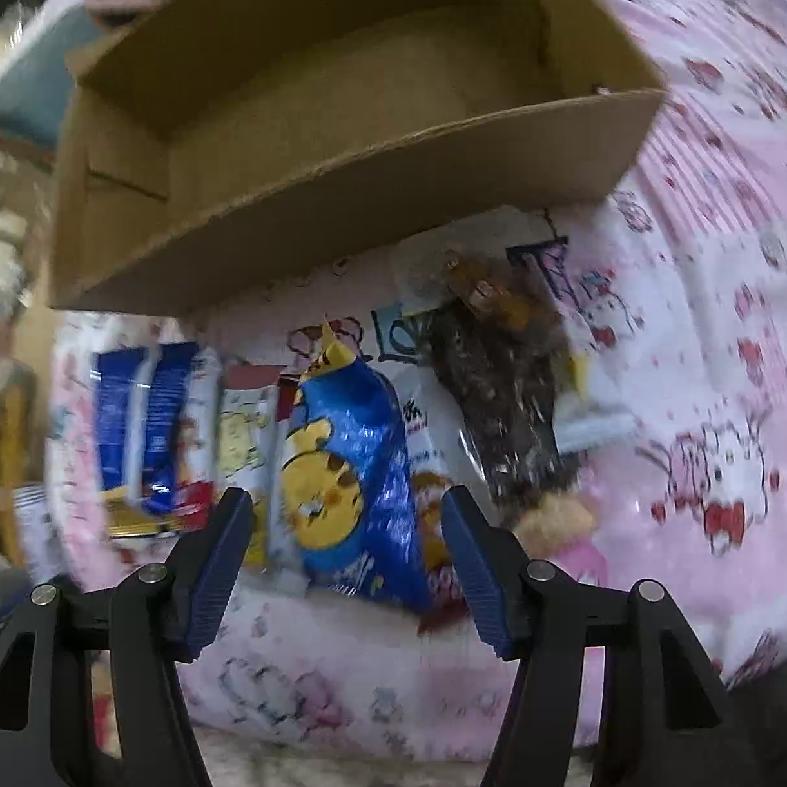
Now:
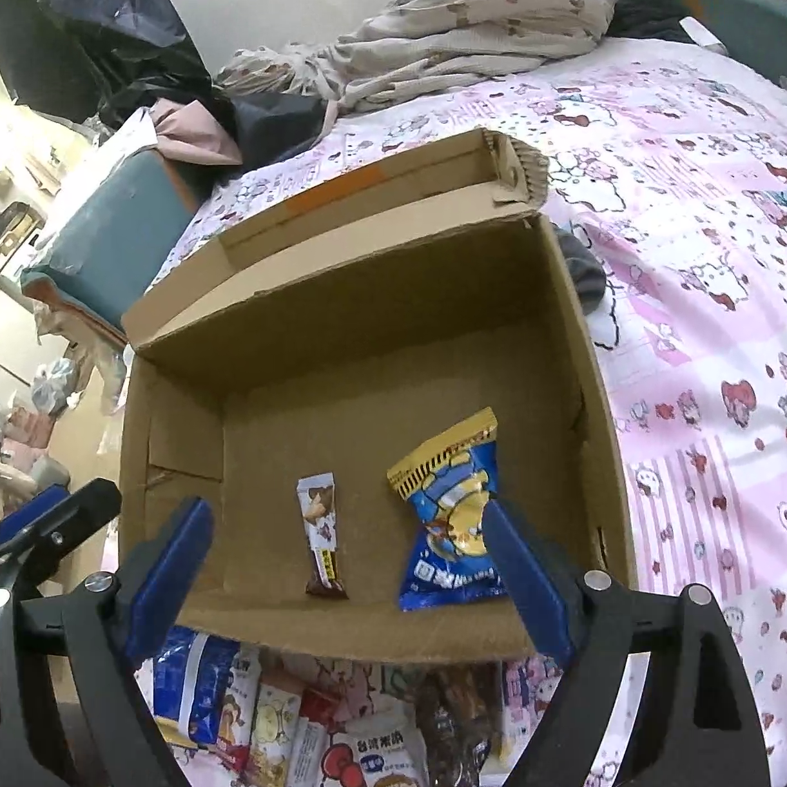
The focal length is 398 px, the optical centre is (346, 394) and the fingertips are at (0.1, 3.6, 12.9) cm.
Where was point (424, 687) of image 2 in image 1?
[436, 320]
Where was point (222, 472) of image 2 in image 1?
[169, 190]
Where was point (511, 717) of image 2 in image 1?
[572, 319]
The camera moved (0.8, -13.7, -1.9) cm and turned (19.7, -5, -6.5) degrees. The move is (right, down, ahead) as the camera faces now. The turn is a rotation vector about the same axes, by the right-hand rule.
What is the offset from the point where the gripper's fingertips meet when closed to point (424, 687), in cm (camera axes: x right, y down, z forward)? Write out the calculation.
In image 1: (436, 320)
Lens distortion: too large to triangulate
Depth by eye ≈ 18.0 cm
Right of the camera ≈ 4.5 cm
Down from the camera ≈ 16.8 cm
Offset = (right, down, depth) − fingertips = (4.5, 16.8, 18.0) − (0.1, 3.6, 12.9) = (4.4, 13.2, 5.1) cm
Between the fingers? no
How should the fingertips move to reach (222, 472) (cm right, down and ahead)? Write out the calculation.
In image 1: (169, 190)
Lens distortion: too large to triangulate
Depth by eye ≈ 32.0 cm
Right of the camera ≈ -10.5 cm
Down from the camera ≈ 6.6 cm
Offset = (right, down, depth) − fingertips = (-10.5, 6.6, 32.0) − (0.1, 3.6, 12.9) = (-10.6, 3.0, 19.1) cm
Between the fingers? no
